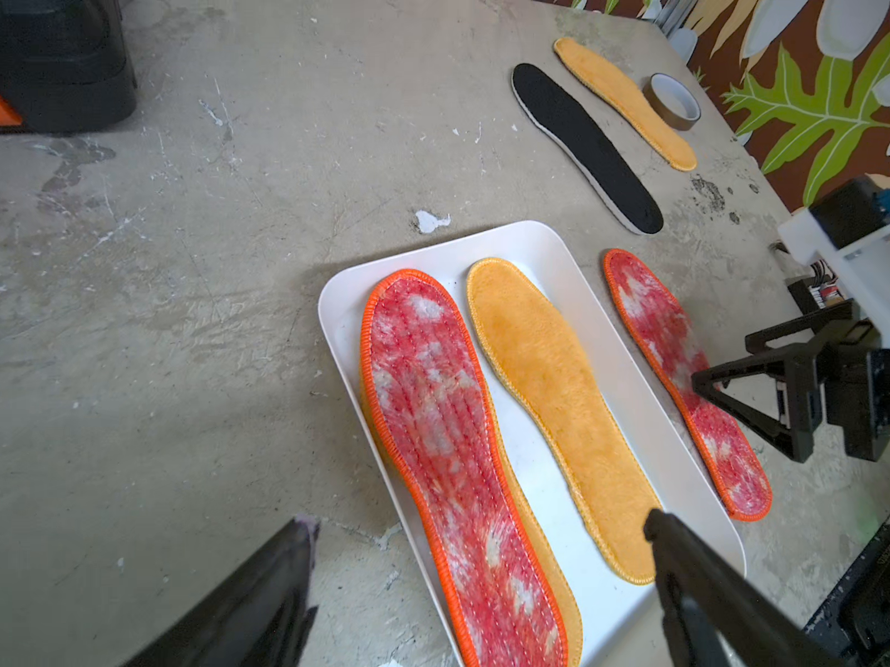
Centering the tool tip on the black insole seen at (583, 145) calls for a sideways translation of 10.5 centimeters right.
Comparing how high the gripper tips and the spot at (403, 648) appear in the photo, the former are higher.
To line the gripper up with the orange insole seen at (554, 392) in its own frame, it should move 4.7 centimeters right and 7.2 centimeters down.
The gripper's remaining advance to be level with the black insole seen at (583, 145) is 39.2 centimeters.
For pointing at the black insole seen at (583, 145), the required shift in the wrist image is up.
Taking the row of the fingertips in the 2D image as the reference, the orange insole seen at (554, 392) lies above it.
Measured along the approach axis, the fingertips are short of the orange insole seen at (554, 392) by 15.7 centimeters.
